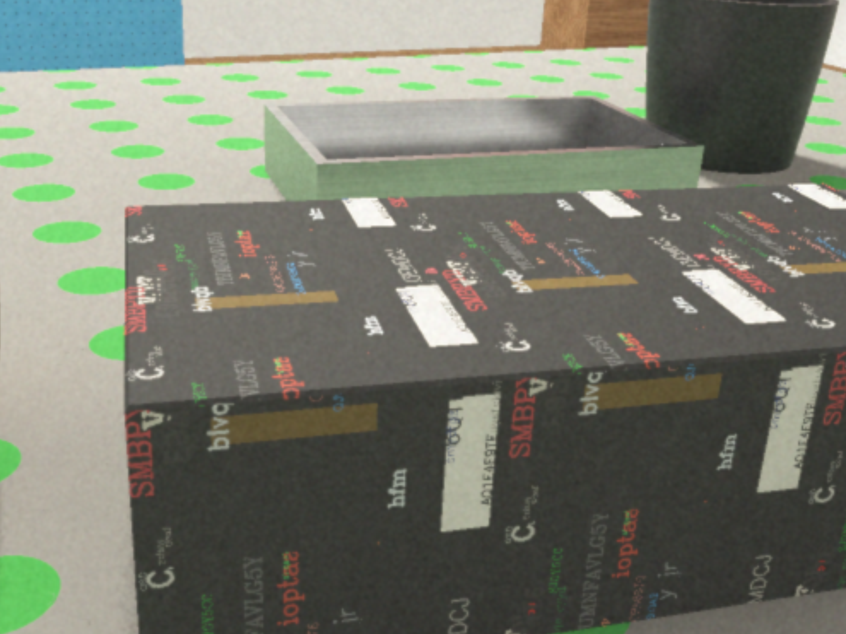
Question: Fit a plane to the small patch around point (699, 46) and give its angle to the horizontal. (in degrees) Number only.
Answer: 85

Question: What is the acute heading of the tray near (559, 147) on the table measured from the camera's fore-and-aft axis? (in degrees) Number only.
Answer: 69

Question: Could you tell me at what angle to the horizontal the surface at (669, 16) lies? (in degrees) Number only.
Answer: 87

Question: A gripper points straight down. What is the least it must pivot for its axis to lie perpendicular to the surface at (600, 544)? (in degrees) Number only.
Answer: 90

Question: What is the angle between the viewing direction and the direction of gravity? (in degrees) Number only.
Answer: 66

